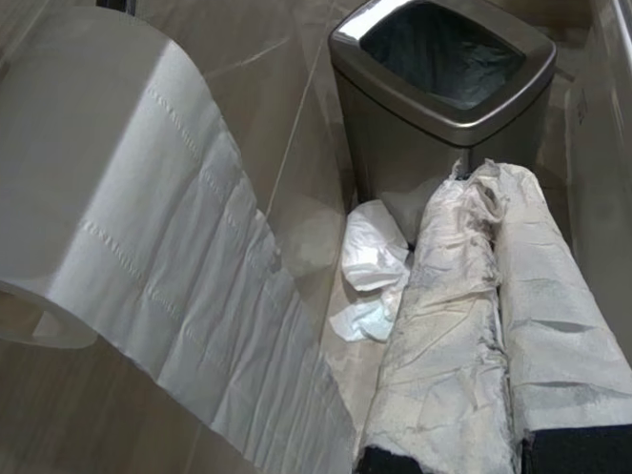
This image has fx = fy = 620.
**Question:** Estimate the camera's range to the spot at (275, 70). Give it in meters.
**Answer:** ~0.582 m

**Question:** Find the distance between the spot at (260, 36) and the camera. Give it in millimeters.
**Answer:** ~533 mm

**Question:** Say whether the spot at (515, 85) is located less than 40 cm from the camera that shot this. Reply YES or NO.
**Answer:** NO

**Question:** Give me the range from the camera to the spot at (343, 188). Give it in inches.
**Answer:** ~35.0 in

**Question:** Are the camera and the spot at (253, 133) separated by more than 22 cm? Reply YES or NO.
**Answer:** YES

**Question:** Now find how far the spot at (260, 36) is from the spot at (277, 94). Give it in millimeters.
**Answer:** ~67 mm

